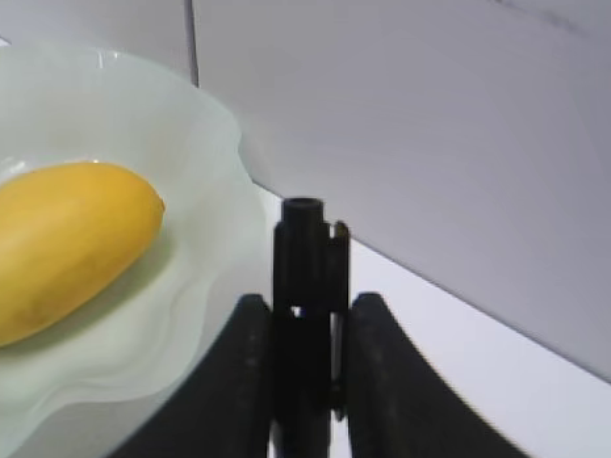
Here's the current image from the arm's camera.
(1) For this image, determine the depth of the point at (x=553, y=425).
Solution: Roughly 30 cm from the viewpoint.
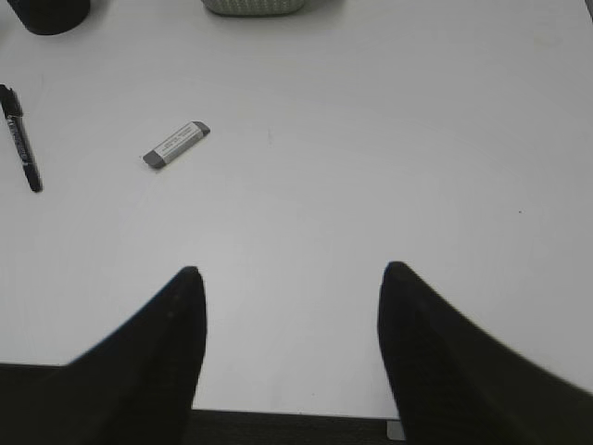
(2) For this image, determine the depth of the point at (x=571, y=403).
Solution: Roughly 6 cm from the viewpoint.
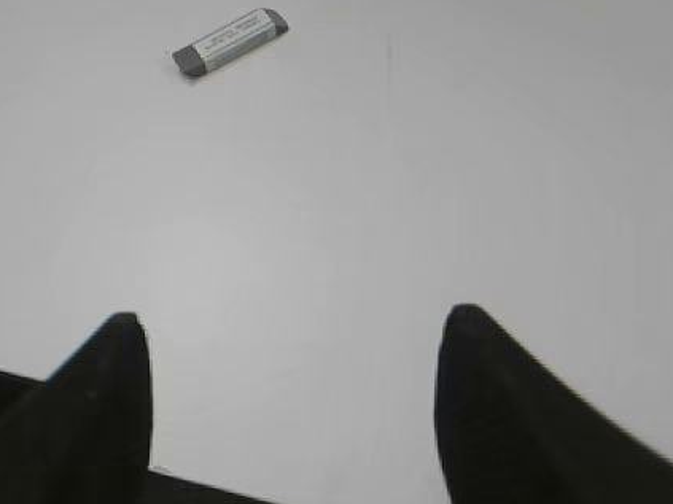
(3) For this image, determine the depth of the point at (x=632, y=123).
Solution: Roughly 39 cm from the viewpoint.
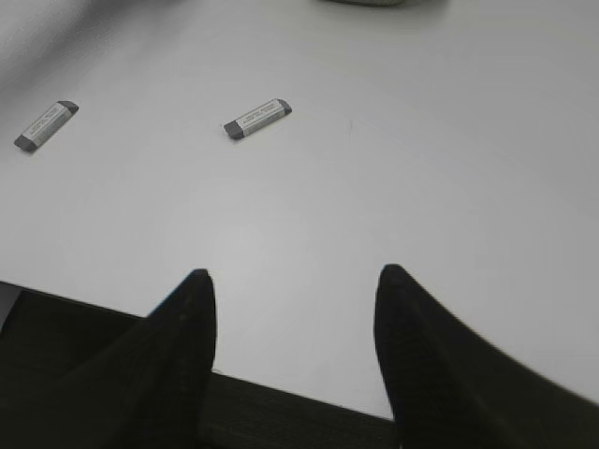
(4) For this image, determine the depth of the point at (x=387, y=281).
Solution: Roughly 11 cm from the viewpoint.
